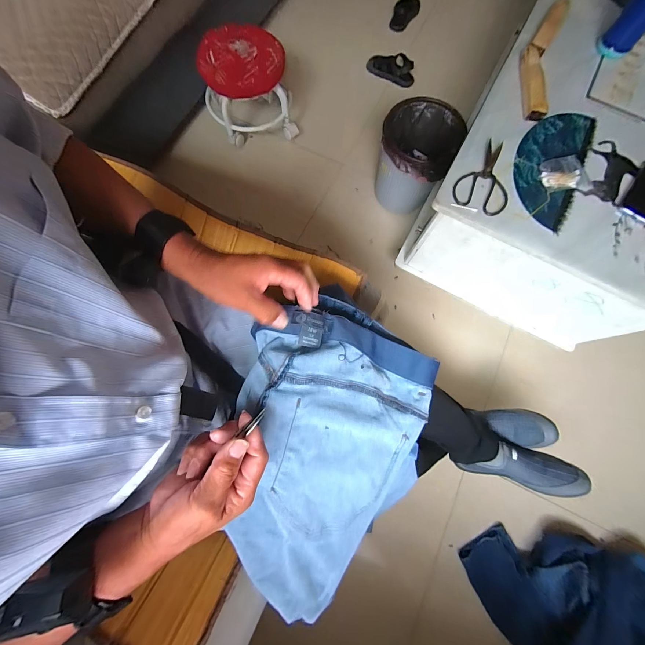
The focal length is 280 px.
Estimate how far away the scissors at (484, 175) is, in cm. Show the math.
Opposite edges: (490, 138), (489, 216)
True span across the line of sight: about 17.4 cm
Span in pixels = sqrt((490 - 489)^2 + (216 - 138)^2) = 78 px
Depth = focal length * true span / span in pixels = 280 * 17.4 / 78 = 62.5 cm
